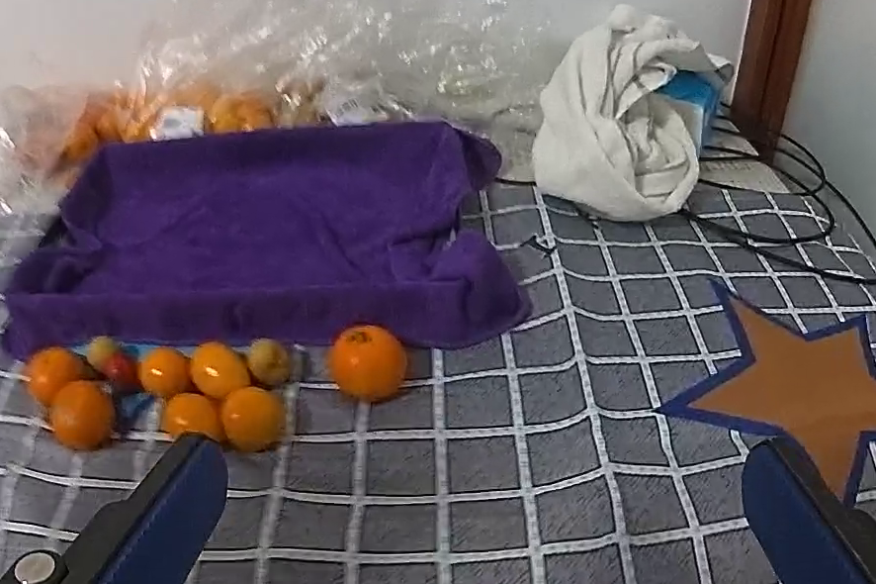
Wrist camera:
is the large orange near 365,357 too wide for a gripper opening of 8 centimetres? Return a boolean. false
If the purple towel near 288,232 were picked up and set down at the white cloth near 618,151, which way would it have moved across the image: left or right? right
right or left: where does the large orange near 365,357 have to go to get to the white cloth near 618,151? right
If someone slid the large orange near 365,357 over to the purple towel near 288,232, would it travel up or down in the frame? up
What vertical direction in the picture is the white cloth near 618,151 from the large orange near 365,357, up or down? up
